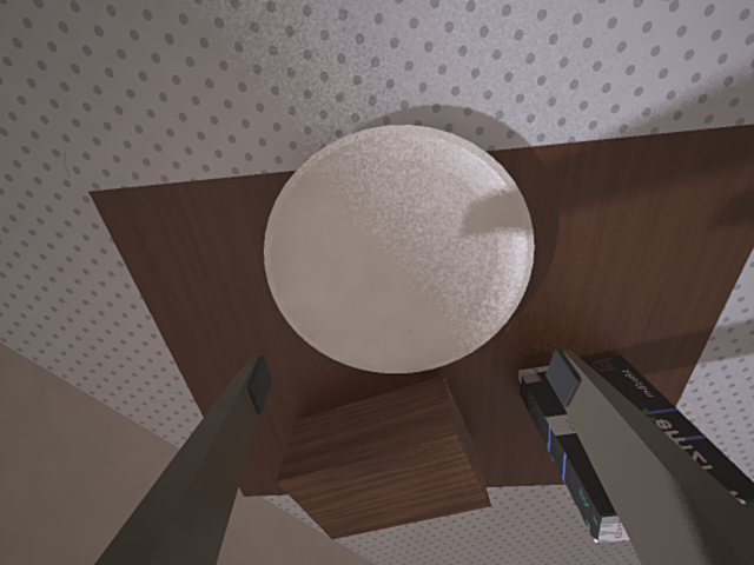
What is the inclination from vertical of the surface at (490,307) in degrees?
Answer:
Approximately 64 degrees
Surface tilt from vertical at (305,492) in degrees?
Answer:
Approximately 90 degrees
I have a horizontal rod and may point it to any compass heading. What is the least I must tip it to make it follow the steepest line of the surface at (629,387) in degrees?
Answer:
Approximately 90 degrees
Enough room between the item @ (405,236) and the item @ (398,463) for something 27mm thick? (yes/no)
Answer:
No
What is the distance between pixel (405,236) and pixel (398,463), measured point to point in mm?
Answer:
Approximately 128mm
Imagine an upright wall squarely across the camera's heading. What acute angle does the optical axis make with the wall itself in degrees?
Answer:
Approximately 27 degrees
